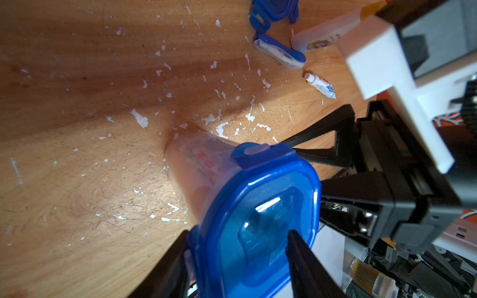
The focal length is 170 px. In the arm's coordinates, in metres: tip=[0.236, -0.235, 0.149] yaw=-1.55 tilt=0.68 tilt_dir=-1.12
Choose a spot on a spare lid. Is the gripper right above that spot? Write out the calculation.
Spare lid: at (273, 10)
Spot straight below the gripper: (175, 170)
Error right in the image ≈ 0.142 m
Error up in the image ≈ 0.192 m
Image right, in the arm's axes = (cos(yaw), sin(yaw)) = (cos(-1.55), sin(-1.55)) = (0.021, -1.000)
Image up, in the arm's axes = (-sin(yaw), cos(yaw)) = (1.000, 0.021)
Move = error right × image right + error up × image up = 0.142 × (0.021, -1.000) + 0.192 × (1.000, 0.021) = (0.195, -0.138) m
Target = tip + move = (0.236, -0.235) + (0.195, -0.138) = (0.431, -0.373) m
Length of the move = √(0.195² + (-0.138)²) = 0.239 m
Lined up (within 0.02 m)? 0.239 ≥ 0.02, so no
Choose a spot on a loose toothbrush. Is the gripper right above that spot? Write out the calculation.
Loose toothbrush: at (280, 53)
Spot straight below the gripper: (175, 170)
Error right in the image ≈ 0.154 m
Error up in the image ≈ 0.141 m
Image right, in the arm's axes = (cos(yaw), sin(yaw)) = (cos(-1.55), sin(-1.55)) = (0.021, -1.000)
Image up, in the arm's axes = (-sin(yaw), cos(yaw)) = (1.000, 0.021)
Move = error right × image right + error up × image up = 0.154 × (0.021, -1.000) + 0.141 × (1.000, 0.021) = (0.144, -0.151) m
Target = tip + move = (0.236, -0.235) + (0.144, -0.151) = (0.380, -0.386) m
Length of the move = √(0.144² + (-0.151)²) = 0.209 m
Lined up (within 0.02 m)? 0.209 ≥ 0.02, so no
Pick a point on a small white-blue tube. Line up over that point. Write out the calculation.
Small white-blue tube: at (320, 86)
Spot straight below the gripper: (175, 170)
Error right in the image ≈ 0.263 m
Error up in the image ≈ 0.104 m
Image right, in the arm's axes = (cos(yaw), sin(yaw)) = (cos(-1.55), sin(-1.55)) = (0.021, -1.000)
Image up, in the arm's axes = (-sin(yaw), cos(yaw)) = (1.000, 0.021)
Move = error right × image right + error up × image up = 0.263 × (0.021, -1.000) + 0.104 × (1.000, 0.021) = (0.110, -0.261) m
Target = tip + move = (0.236, -0.235) + (0.110, -0.261) = (0.346, -0.496) m
Length of the move = √(0.110² + (-0.261)²) = 0.283 m
Lined up already (within 0.02 m)? 0.283 ≥ 0.02, so no
